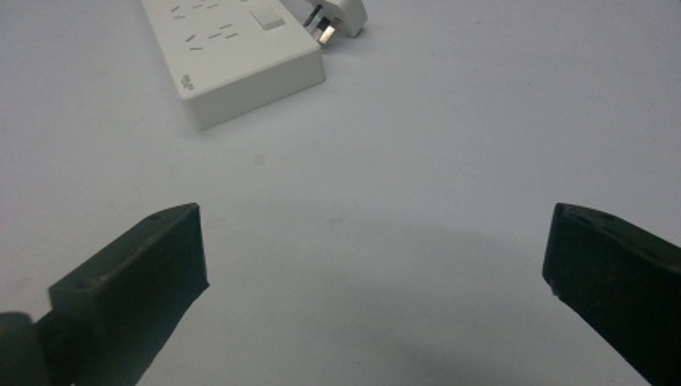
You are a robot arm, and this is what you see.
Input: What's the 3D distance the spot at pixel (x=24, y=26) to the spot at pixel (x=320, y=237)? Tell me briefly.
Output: Close to 34 cm.
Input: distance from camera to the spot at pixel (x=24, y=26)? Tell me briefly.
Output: That's 30 cm.
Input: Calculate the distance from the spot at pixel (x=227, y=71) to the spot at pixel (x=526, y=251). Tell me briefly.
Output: I get 18 cm.
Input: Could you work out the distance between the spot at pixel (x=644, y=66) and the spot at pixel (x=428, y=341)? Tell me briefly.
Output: roughly 22 cm
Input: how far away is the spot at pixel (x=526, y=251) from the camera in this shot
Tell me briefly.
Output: The depth is 15 cm.
